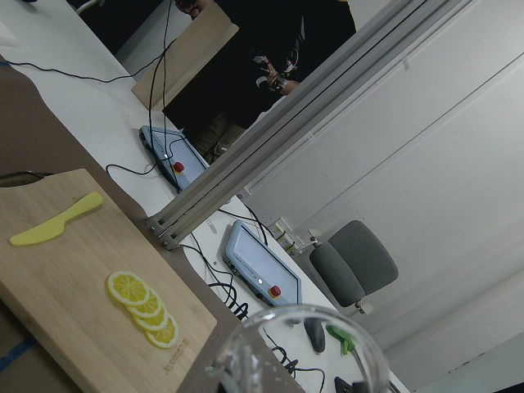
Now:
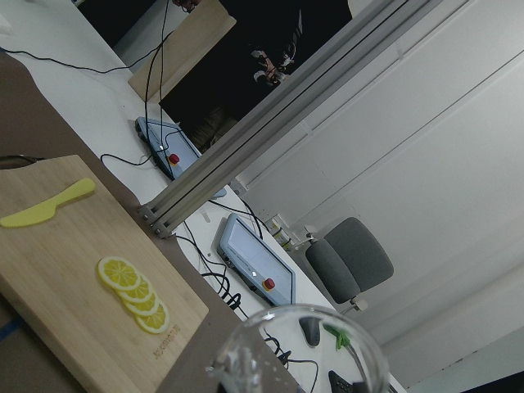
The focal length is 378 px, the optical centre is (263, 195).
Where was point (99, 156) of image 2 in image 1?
[105, 167]
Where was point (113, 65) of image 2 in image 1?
[116, 74]
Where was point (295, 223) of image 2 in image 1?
[299, 226]
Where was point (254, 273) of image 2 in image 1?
[260, 281]
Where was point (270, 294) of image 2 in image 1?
[276, 301]
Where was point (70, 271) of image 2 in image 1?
[80, 288]
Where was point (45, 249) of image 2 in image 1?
[55, 266]
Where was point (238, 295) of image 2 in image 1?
[245, 304]
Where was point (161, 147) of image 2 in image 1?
[166, 156]
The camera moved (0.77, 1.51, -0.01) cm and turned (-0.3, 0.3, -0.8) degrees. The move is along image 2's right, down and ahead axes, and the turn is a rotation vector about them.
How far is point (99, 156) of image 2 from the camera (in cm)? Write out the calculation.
Match in image 1: (105, 167)
Lens distortion: small
With the camera's turn undone = (105, 167) rotated by (0.3, -0.3, 0.8) degrees = (103, 163)
Shift in y = 163 - 156 = 7 px, too small to triangulate
Depth: about 86.1 cm
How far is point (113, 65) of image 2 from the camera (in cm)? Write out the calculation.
Match in image 1: (116, 74)
Lens distortion: small
With the camera's turn undone = (116, 74) rotated by (0.3, -0.3, 0.8) degrees = (115, 70)
Shift in y = 70 - 65 = 5 px, too small to triangulate
Depth: about 124.4 cm
